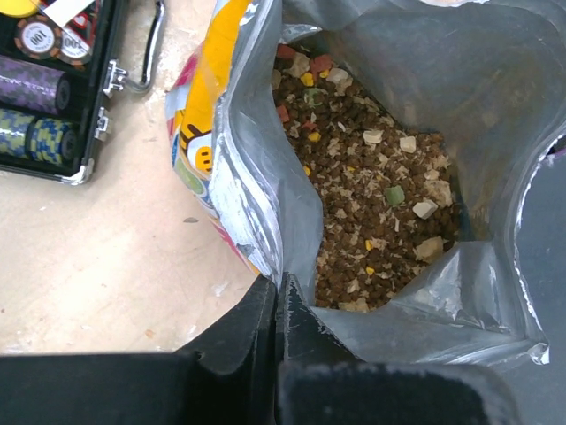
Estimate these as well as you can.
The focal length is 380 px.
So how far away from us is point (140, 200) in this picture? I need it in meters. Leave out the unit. 0.391
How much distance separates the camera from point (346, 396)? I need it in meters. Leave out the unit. 0.031
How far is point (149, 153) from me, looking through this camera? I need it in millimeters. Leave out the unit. 392
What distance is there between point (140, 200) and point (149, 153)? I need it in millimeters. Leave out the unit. 49
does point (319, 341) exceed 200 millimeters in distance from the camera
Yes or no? No
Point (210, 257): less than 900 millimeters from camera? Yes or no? Yes
